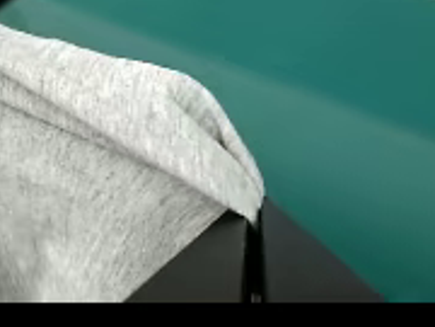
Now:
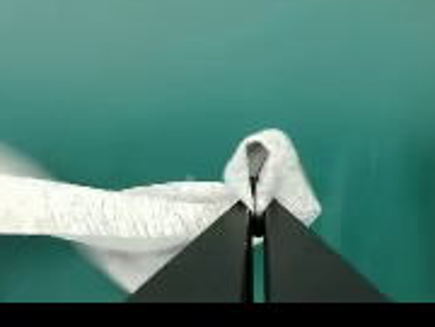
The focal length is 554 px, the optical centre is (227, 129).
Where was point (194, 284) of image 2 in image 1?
on the gripper
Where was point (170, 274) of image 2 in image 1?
on the gripper
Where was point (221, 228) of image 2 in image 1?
on the gripper
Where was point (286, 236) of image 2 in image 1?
on the gripper
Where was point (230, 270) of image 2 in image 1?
on the gripper
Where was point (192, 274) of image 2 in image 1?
on the gripper
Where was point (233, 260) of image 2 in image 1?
on the gripper
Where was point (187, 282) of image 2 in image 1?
on the gripper
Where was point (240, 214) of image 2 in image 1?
on the gripper
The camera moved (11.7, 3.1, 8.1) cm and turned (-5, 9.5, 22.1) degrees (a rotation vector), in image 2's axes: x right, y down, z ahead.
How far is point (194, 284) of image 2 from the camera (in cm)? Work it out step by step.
Match in image 1: it moves with the camera, so can't triangulate
Depth by eye ≈ 11.0 cm
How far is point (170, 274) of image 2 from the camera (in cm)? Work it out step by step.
Match in image 1: it moves with the camera, so can't triangulate
Depth by eye ≈ 11.5 cm
